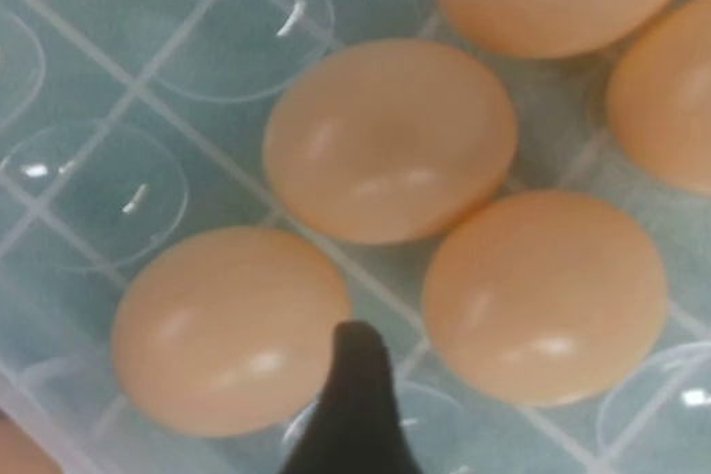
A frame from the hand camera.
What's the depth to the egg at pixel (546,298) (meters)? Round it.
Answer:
0.16 m
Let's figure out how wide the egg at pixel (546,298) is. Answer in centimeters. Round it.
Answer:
5 cm
